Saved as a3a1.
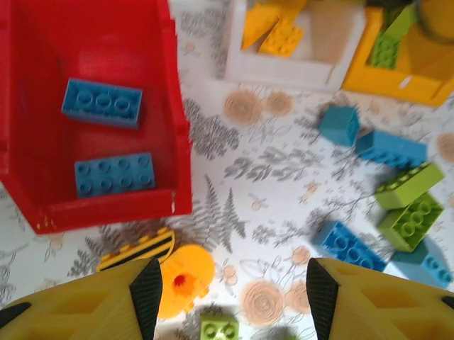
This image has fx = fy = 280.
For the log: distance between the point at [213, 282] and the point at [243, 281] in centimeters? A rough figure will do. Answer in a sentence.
It comes to 3 cm.
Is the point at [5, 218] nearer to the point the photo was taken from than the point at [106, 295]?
Nope
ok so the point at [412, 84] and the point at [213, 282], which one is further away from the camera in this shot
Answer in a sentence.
I think the point at [412, 84].
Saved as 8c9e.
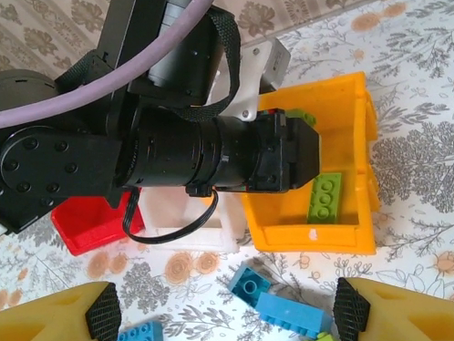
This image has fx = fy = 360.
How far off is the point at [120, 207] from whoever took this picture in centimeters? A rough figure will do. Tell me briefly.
Around 51 cm.
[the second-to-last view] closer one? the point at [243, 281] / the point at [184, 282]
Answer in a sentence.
The point at [184, 282] is nearer the lens.
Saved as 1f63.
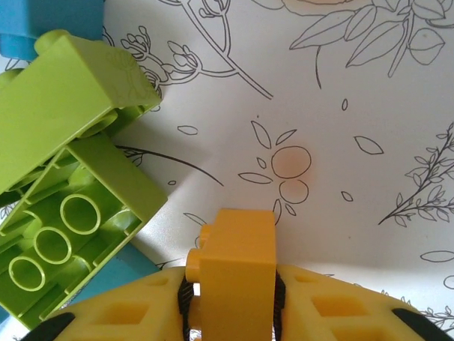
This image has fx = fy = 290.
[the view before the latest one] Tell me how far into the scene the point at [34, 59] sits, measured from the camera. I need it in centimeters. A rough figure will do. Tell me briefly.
Roughly 75 cm from the viewpoint.
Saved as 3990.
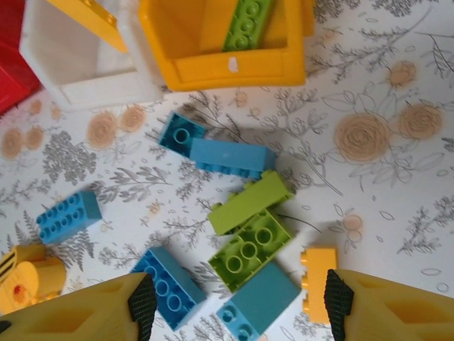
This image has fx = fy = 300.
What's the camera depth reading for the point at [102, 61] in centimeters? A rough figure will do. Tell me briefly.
Maybe 34 cm.
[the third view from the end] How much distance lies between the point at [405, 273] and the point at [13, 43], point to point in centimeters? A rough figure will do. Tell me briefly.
Roughly 81 cm in a straight line.
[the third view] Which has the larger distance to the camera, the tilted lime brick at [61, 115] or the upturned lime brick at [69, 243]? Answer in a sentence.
The upturned lime brick sits farther back.
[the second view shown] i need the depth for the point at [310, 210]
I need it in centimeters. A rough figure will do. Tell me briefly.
Close to 39 cm.
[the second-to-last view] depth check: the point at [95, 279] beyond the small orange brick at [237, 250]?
Yep
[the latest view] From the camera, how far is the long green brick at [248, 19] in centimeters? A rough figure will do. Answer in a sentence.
Its depth is about 26 cm.
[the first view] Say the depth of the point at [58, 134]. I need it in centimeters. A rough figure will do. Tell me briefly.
25 cm or so.
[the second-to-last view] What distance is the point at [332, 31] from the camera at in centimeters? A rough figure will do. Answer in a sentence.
It's 8 cm away.
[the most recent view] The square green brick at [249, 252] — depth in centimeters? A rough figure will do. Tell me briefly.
Depth: 23 cm.
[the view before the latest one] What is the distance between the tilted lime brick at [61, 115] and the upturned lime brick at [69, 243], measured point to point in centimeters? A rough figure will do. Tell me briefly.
Roughly 4 cm in a straight line.
